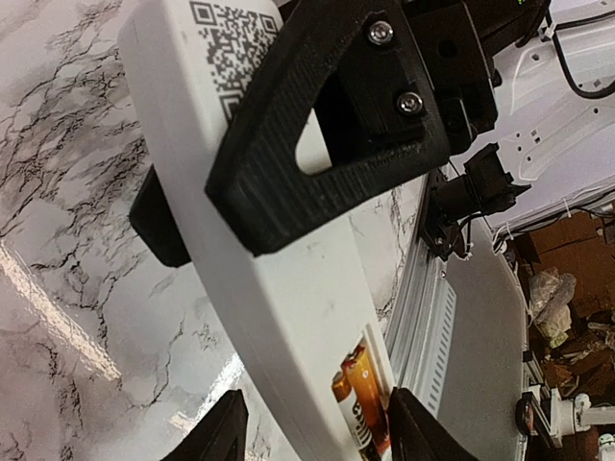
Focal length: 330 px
Prompt: Which horizontal direction does the QR code label at column 237, row 36 take toward the orange-copper battery at column 357, row 365 in this image, right or left?
A: left
B: right
Response: B

Prompt: If you start at the orange-copper battery at column 357, row 365 and move toward the QR code label at column 237, row 36 in the picture, do you go down or up?
A: down
B: up
Response: B

